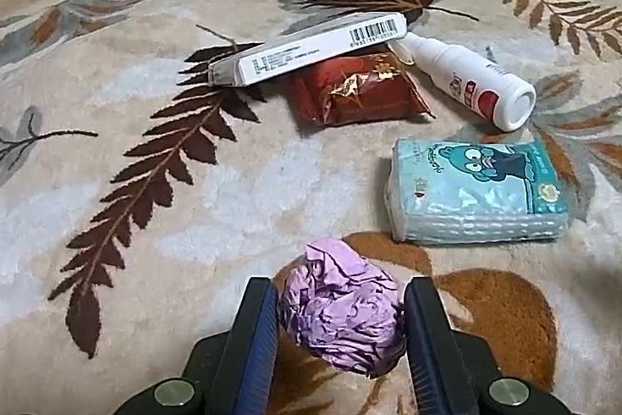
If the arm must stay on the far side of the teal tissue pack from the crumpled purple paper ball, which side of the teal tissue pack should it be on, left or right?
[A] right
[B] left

[A] right

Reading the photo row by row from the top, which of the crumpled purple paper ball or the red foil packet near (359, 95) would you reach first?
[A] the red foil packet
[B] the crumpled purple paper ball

[A] the red foil packet

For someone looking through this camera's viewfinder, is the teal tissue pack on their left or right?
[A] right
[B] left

[A] right

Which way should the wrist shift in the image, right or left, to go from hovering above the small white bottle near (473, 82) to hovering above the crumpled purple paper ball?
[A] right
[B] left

[B] left

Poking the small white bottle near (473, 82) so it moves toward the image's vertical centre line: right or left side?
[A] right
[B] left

[A] right

